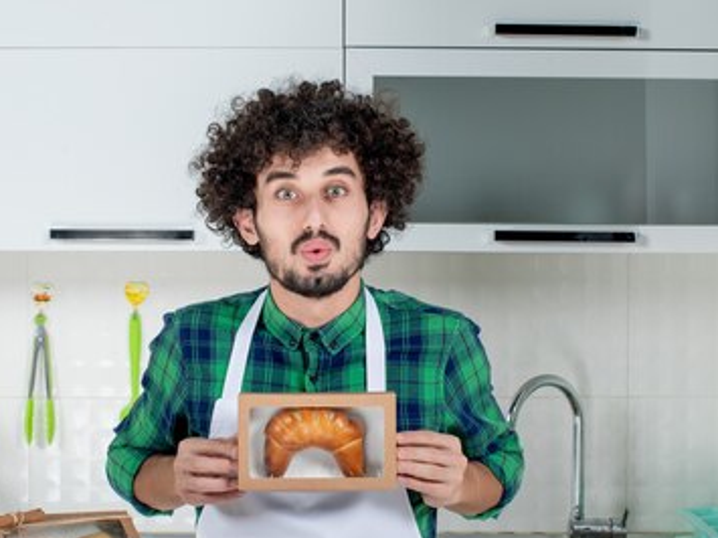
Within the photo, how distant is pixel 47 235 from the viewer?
8.84 ft

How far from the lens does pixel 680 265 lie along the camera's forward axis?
3.11 metres

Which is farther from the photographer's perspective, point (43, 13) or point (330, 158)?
point (43, 13)

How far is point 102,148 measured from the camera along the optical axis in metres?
2.69

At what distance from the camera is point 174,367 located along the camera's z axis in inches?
86.0

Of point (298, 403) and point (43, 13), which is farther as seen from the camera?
point (43, 13)

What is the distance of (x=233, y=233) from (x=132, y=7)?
0.63 metres

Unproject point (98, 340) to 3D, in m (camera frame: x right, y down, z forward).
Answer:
(-0.49, 0.14, 3.08)

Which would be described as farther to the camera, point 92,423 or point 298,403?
point 92,423

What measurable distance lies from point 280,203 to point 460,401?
0.37 metres

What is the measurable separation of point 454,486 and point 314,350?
1.14 feet

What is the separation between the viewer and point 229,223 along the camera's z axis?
7.30 feet

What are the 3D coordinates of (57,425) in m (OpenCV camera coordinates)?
(-0.57, 0.29, 3.09)

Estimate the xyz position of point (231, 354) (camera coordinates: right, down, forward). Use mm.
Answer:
(-168, 114, 2170)

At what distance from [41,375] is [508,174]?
38.3 inches

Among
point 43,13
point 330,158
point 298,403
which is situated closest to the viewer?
point 298,403

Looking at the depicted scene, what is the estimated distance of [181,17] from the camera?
8.84 feet

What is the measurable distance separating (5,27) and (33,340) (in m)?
0.66

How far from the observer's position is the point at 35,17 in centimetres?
269

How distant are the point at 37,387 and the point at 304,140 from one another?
3.92 ft

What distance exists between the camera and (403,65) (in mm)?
2709

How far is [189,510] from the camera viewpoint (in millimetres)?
3035

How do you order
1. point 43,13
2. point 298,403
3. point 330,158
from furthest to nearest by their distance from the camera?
point 43,13
point 330,158
point 298,403
